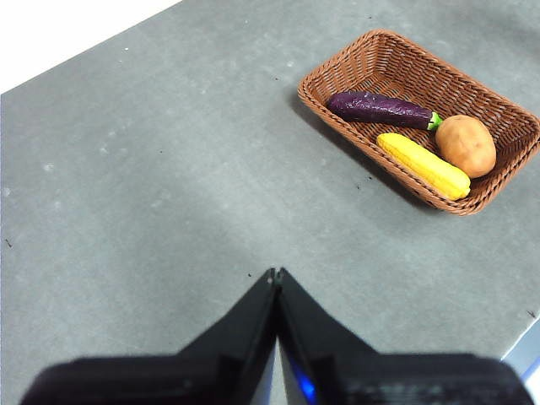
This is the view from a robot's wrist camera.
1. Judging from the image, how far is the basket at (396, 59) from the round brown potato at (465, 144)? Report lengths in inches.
approximately 7.5 in
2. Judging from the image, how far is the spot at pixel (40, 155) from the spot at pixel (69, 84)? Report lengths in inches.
approximately 5.9 in
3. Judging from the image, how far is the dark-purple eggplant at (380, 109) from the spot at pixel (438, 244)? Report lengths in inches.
approximately 8.1 in
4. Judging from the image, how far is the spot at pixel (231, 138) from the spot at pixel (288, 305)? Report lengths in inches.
approximately 20.0 in
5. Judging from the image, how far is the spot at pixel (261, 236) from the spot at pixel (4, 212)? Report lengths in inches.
approximately 14.5 in
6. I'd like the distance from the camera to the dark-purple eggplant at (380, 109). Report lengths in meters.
approximately 0.554 m
